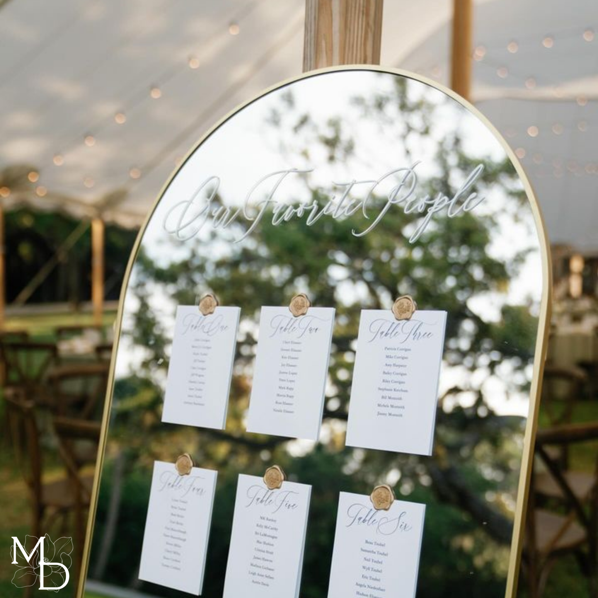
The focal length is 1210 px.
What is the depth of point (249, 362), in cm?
333.4
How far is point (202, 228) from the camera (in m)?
3.45
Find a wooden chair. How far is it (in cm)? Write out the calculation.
Location: (75, 473)
Endpoints: (76, 419), (77, 578)
Apparent span = √((77 − 76)² + (578 − 419)²) = 159 px
Actual span ≈ 62.3 cm
Distance = focal length × actual span / apparent span = 1210 × 62.3 / 159 = 474.1 cm
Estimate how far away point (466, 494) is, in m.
3.06
